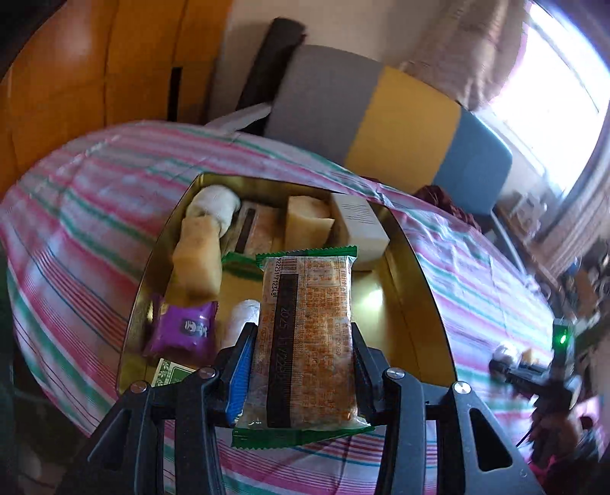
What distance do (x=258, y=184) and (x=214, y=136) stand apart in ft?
0.939

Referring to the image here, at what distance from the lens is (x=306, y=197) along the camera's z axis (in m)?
0.296

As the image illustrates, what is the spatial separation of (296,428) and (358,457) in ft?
0.461

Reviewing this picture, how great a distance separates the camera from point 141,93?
0.581m

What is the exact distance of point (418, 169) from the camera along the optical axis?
0.833 metres

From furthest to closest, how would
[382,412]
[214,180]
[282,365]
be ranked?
[214,180]
[282,365]
[382,412]

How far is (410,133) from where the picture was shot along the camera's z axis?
0.761 metres

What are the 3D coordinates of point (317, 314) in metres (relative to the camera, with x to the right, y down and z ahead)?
(0.008, 0.022, 0.104)

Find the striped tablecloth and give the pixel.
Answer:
(95,190)

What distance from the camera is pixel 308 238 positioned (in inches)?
10.17

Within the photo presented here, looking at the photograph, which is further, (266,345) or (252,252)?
(252,252)

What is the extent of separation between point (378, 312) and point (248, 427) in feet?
0.722

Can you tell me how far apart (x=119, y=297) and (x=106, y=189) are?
0.231 metres

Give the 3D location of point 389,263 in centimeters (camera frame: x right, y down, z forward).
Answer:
(12.5, -0.3, 31.1)

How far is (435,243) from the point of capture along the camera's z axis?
0.409 meters

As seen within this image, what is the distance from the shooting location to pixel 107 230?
23.2cm

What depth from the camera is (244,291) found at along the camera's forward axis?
237 mm
